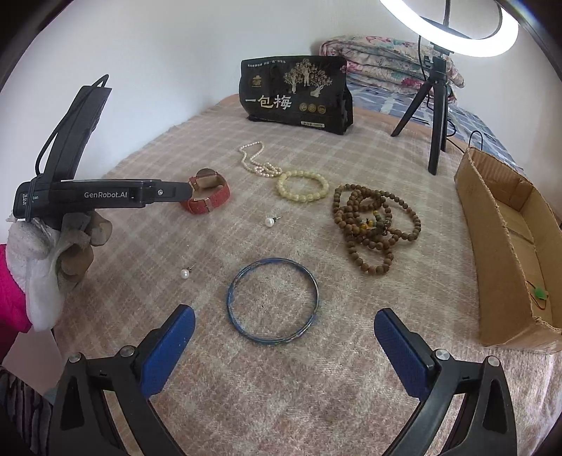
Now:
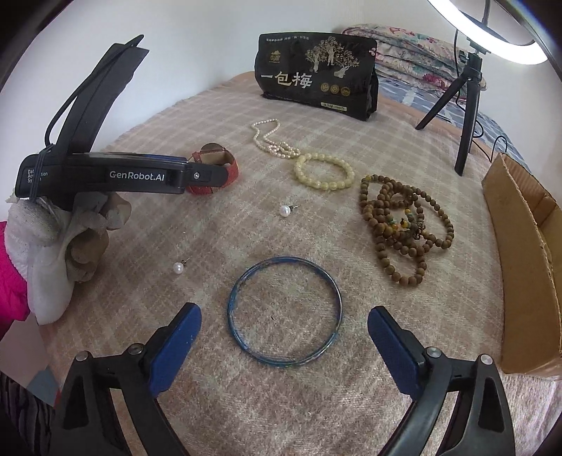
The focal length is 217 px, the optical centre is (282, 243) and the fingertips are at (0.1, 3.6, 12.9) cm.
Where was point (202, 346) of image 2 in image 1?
[207, 333]
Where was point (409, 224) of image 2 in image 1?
[375, 223]
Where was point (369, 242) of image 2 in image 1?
[341, 241]
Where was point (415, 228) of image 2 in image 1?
[381, 226]
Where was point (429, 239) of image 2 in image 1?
[395, 234]
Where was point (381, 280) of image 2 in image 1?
[352, 271]
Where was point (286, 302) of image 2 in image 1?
[273, 293]
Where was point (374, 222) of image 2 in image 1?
[343, 224]
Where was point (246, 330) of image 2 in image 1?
[242, 318]
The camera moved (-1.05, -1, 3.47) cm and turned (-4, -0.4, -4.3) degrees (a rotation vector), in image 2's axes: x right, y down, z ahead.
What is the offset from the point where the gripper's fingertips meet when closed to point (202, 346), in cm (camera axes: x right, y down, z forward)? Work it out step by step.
Same point in image 1: (207, 333)
Lens distortion: too large to triangulate
Depth ≈ 11.4 cm
Right of the camera ≈ -4.8 cm
Down from the camera ≈ 6.2 cm
From the fingertips = (right, down, depth) - fingertips = (-4.8, 6.2, 11.4) - (0.1, 3.6, 12.9) = (-4.9, 2.6, -1.5) cm
Between the fingers? no
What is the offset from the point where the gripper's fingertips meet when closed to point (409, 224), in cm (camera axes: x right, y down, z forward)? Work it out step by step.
Same point in image 1: (375, 223)
Lens distortion: too large to triangulate
Depth ≈ 14.1 cm
Right of the camera ≈ 9.4 cm
Down from the camera ≈ -1.4 cm
From the fingertips = (right, down, depth) - fingertips = (9.4, -1.4, 14.1) - (0.1, 3.6, 12.9) = (9.3, -5.0, 1.2) cm
Between the fingers? no
